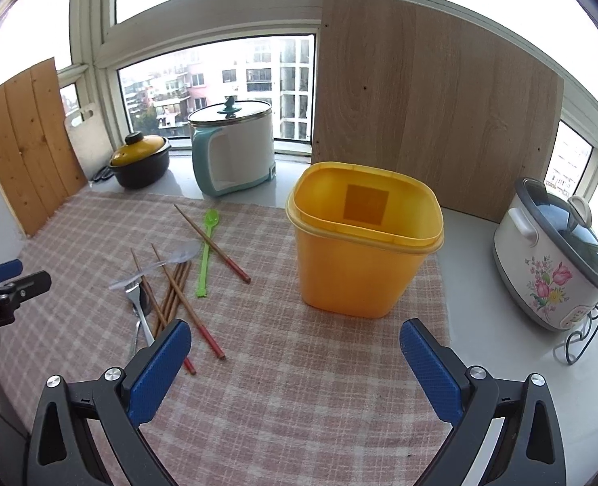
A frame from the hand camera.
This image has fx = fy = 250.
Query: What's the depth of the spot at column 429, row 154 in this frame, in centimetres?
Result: around 41.5 centimetres
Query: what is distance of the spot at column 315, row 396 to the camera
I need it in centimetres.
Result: around 21.6 centimetres
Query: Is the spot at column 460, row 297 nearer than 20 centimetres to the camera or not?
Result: no
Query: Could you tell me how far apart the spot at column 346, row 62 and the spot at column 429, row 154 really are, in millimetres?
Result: around 235 millimetres
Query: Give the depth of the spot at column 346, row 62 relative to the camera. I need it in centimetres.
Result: around 35.8 centimetres
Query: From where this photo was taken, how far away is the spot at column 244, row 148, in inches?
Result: around 16.4 inches
